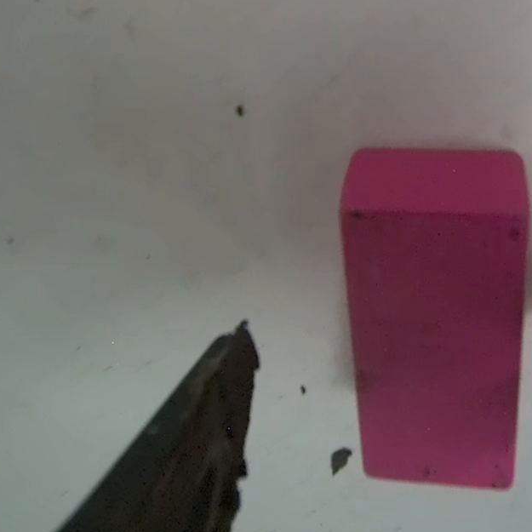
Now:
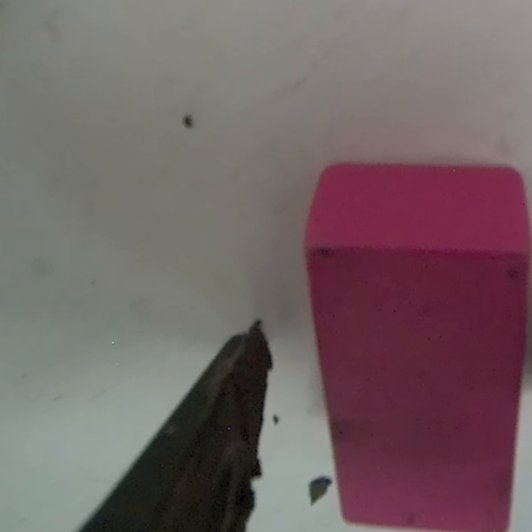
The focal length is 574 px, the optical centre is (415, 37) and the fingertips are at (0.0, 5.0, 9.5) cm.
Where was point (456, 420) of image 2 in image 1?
[466, 373]
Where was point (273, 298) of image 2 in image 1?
[305, 265]
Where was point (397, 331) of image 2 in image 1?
[415, 285]
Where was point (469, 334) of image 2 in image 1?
[477, 289]
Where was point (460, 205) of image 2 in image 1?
[470, 180]
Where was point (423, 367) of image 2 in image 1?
[437, 319]
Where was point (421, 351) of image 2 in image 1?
[436, 304]
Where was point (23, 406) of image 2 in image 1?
[73, 375]
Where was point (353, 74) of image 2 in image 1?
[381, 69]
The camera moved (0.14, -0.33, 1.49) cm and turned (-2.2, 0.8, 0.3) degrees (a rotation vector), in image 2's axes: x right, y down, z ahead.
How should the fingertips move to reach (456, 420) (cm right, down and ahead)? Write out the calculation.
In image 1: (466, 373)
Lens distortion: small
Corrected for the turn = (466, 373) rotated by (2.2, -0.8, -0.3) degrees = (459, 343)
Parallax in y = 343 − 420 = -77 px
Pixels from centre = 343 − 37 = 306 px
Depth = (focal length × move down − pixels from centre × move ahead) / parallax = (574 × (-0.33) − 306 × 1.49) / (-77) = (-189.42 − 455.94) / (-77) = -645.36 / (-77) = 8.4 cm
Right of the camera ≈ 0.6 cm
Down from the camera ≈ 5.2 cm
From the fingertips = (right, down, depth) − fingertips = (0.6, 5.2, 8.4) − (0.0, 5.0, 9.5) = (0.6, 0.2, -1.1) cm
Between the fingers? yes
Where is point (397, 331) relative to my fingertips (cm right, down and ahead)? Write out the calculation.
In image 1: (415, 285)
Lens distortion: small
Corrected for the turn = (415, 285) rotated by (2.2, -0.8, -0.3) degrees = (408, 259)
Parallax in y = 259 − 331 = -72 px
Pixels from centre = 259 − 37 = 222 px
Depth = (focal length × move down − pixels from centre × move ahead) / parallax = (574 × (-0.33) − 222 × 1.49) / (-72) = (-189.42 − 330.78) / (-72) = -520.2 / (-72) = 7.2 cm
Right of the camera ≈ -0.2 cm
Down from the camera ≈ 3.5 cm
From the fingertips = (right, down, depth) − fingertips = (-0.2, 3.5, 7.2) − (0.0, 5.0, 9.5) = (-0.2, -1.5, -2.3) cm
Between the fingers? no
